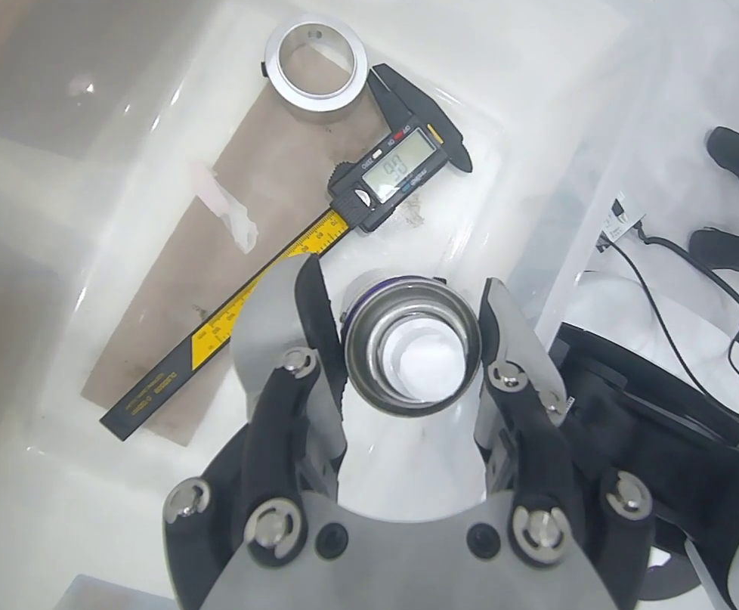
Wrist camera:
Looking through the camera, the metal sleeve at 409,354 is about 0.109m away.
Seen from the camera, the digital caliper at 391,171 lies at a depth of 0.181m.
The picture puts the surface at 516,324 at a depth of 0.109m.
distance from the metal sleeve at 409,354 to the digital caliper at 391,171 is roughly 0.110m
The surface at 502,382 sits 0.091m from the camera.
